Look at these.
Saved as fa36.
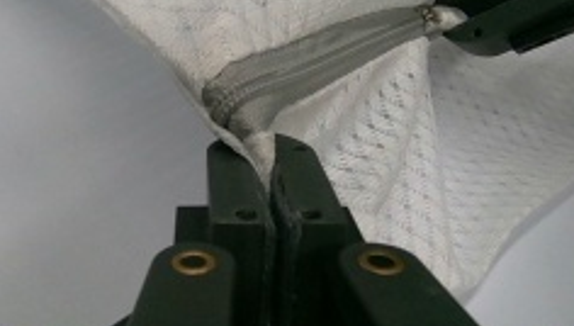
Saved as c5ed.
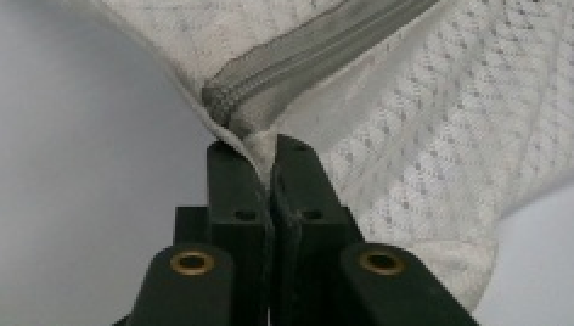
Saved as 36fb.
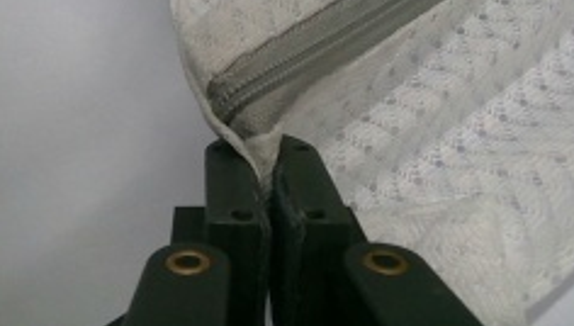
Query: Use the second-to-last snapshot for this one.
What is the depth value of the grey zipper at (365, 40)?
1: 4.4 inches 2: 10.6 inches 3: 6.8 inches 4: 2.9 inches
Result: 3
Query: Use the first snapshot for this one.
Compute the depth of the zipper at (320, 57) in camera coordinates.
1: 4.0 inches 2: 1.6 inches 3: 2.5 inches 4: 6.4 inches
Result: 4
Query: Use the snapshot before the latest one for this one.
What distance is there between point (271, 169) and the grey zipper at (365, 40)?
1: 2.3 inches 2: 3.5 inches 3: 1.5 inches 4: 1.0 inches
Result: 2
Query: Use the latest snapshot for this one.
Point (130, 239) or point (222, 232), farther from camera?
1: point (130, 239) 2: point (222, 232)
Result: 1
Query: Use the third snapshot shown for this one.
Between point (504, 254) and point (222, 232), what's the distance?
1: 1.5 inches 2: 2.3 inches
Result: 2
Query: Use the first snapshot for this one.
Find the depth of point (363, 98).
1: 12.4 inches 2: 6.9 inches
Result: 2
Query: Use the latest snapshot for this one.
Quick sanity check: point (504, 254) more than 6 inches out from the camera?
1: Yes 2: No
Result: 2
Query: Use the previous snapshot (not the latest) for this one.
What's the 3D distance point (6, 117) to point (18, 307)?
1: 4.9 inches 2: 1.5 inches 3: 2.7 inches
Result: 3
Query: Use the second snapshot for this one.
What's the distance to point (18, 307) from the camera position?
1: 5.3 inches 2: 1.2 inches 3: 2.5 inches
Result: 1
